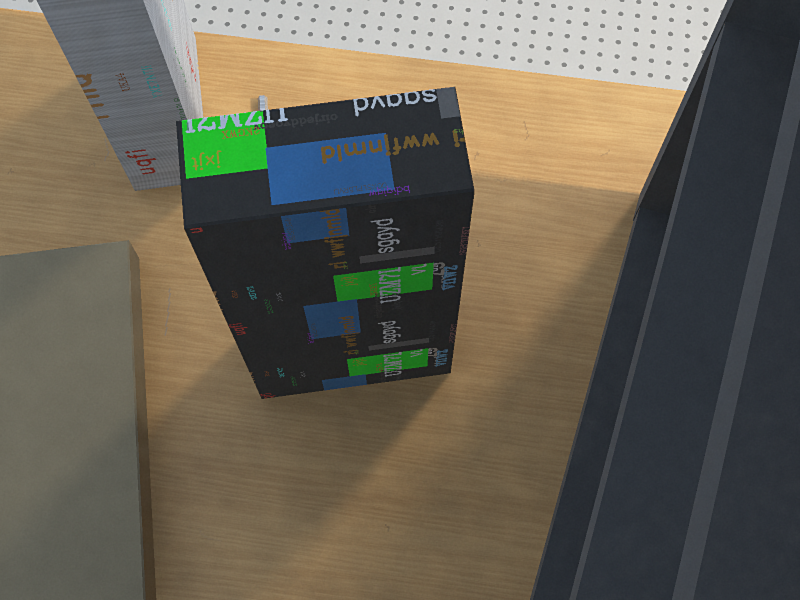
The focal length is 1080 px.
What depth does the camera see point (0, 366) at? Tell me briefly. About 48.9 cm.
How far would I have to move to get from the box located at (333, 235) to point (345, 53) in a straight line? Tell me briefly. 25.2 cm or so.
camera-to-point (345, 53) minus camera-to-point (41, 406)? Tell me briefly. Just about 9.3 cm.
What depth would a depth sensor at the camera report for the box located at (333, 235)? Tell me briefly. Maybe 34.8 cm.
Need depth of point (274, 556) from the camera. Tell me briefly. Around 48.0 cm.
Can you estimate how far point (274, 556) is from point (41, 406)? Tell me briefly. Roughly 12.4 cm.
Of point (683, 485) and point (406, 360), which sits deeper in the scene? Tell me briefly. Point (406, 360), by depth.
